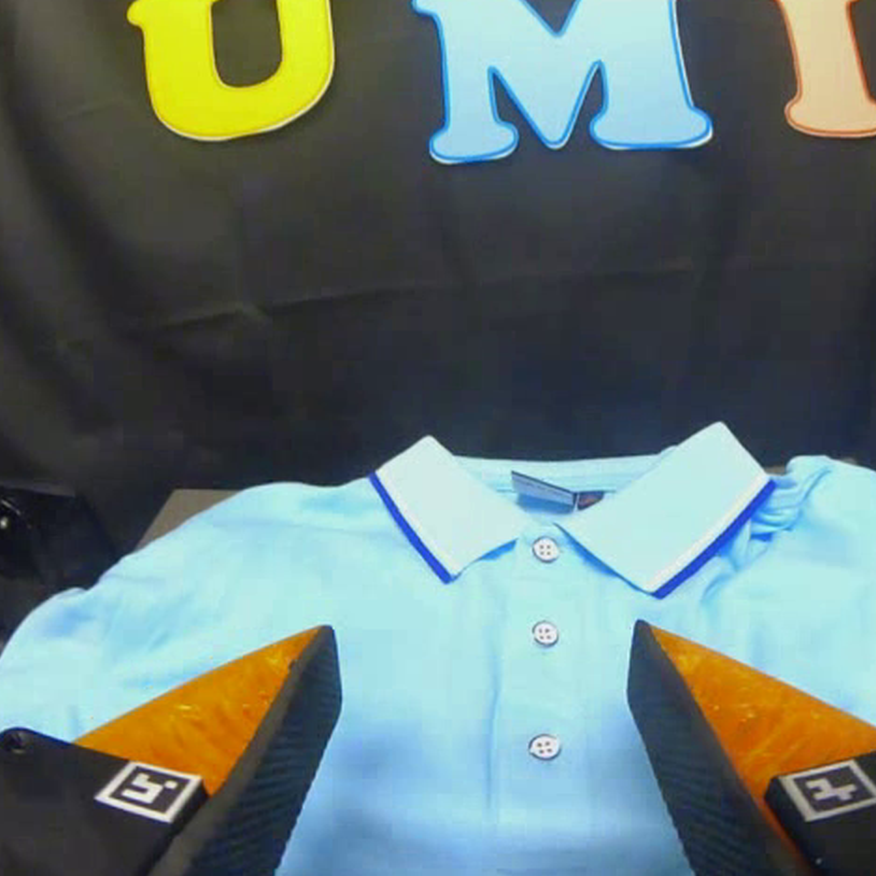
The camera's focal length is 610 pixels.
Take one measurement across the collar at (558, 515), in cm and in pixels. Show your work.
Physical size ≈ 14.9 cm
Edges: (399, 524), (753, 506)
Size in the image = √((753 − 399)² + (524 − 506)²) = 354 px
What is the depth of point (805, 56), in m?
0.60
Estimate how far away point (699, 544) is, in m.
0.21
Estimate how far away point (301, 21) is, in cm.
63.7
